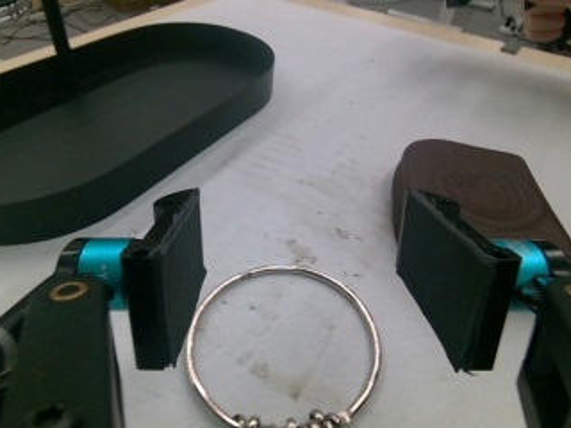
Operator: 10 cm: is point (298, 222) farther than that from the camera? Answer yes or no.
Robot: yes
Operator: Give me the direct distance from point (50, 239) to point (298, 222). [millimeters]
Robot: 142
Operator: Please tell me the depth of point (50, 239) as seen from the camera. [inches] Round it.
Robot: 8
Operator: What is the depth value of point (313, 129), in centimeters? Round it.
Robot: 31
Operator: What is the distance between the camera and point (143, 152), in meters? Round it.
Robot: 0.23
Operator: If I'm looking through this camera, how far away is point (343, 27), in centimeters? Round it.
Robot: 50
